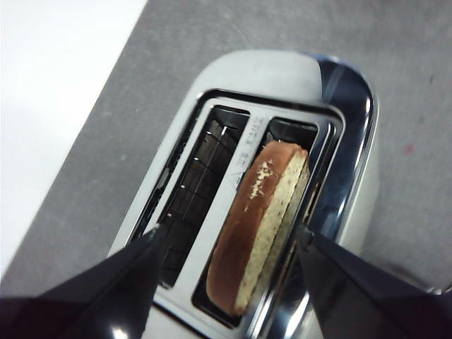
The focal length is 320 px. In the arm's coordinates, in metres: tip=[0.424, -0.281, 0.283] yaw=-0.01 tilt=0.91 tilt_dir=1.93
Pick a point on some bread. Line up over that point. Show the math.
Bread: pixel (265, 191)
Spot straight below the gripper: (337, 295)
Gap right in the image ≈ 0.008 m (measured parallel to the ground, though from here the point appears left of the landing spot)
Gap up in the image ≈ 0.028 m
Image right, in the arm's axes = (cos(yaw), sin(yaw)) = (cos(-0.01), sin(-0.01)) = (1.000, -0.010)
Image up, in the arm's axes = (-sin(yaw), cos(yaw)) = (0.010, 1.000)
Move = gap right × image right + gap up × image up = 0.008 × (1.000, -0.010) + 0.028 × (0.010, 1.000) = (0.008, 0.028) m
Target = tip + move = (0.424, -0.281) + (0.008, 0.028) = (0.432, -0.253) m
Length of the move = √(0.008² + 0.028²) = 0.029 m
Lined up to begin with (within 0.02 m)? 0.029 ≥ 0.02, so no
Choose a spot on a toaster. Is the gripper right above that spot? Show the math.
Toaster: pixel (253, 98)
Spot straight below the gripper: (337, 295)
Gap right in the image ≈ -0.013 m
Gap up in the image ≈ 0.128 m
Image right, in the arm's axes = (cos(yaw), sin(yaw)) = (cos(-0.01), sin(-0.01)) = (1.000, -0.010)
Image up, in the arm's axes = (-sin(yaw), cos(yaw)) = (0.010, 1.000)
Move = gap right × image right + gap up × image up = -0.013 × (1.000, -0.010) + 0.128 × (0.010, 1.000) = (-0.012, 0.128) m
Target = tip + move = (0.424, -0.281) + (-0.012, 0.128) = (0.412, -0.153) m
Length of the move = √((-0.012)² + 0.128²) = 0.129 m
Lined up (within 0.02 m)? 0.129 ≥ 0.02, so no
